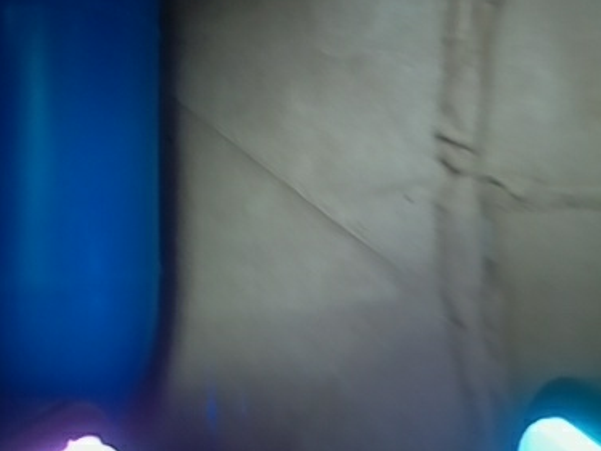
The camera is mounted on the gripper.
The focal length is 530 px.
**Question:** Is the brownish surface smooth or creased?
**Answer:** creased

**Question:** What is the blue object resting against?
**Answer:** a creased brownish surface

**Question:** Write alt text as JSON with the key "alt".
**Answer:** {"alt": "Blurry close-up of a smooth blue object beside a creased brownish surface, with bright glows in the lower corners"}

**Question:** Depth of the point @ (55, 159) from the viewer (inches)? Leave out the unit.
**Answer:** 3.8

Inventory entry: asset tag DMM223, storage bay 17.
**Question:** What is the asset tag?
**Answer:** The asset tag is DMM223.

